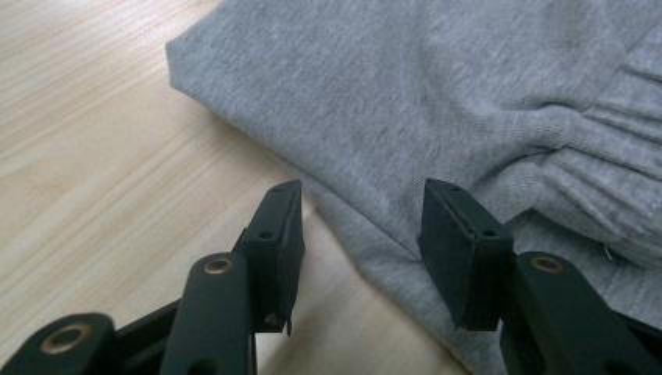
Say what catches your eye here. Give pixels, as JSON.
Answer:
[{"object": "gathered band", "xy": [594, 171]}]

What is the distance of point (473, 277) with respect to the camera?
0.071 m

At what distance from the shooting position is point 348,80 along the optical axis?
0.384 ft

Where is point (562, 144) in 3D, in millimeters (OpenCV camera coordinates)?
(76, -14, 110)

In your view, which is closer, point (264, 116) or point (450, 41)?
point (264, 116)

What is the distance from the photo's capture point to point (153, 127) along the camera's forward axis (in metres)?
0.136

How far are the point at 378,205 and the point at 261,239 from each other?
0.135 ft

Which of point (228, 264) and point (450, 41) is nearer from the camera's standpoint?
point (228, 264)

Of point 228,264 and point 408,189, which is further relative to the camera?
point 408,189

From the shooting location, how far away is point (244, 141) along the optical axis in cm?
13.3

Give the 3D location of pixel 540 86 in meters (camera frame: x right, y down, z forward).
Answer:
(0.077, -0.037, 0.124)

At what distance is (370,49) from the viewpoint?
0.126 m

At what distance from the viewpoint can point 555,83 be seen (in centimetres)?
12.5

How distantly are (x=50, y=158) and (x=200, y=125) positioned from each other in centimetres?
5.7

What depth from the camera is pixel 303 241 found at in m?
0.109

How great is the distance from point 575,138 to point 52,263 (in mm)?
177

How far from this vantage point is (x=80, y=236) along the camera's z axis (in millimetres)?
115

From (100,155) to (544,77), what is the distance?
172 mm
